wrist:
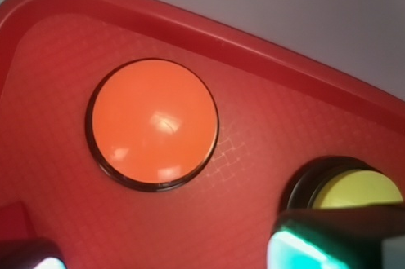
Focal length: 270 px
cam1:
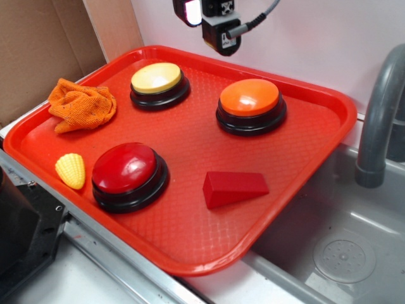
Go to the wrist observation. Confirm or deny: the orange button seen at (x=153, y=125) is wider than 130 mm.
No.
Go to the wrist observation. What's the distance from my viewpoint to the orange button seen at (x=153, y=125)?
152 mm.
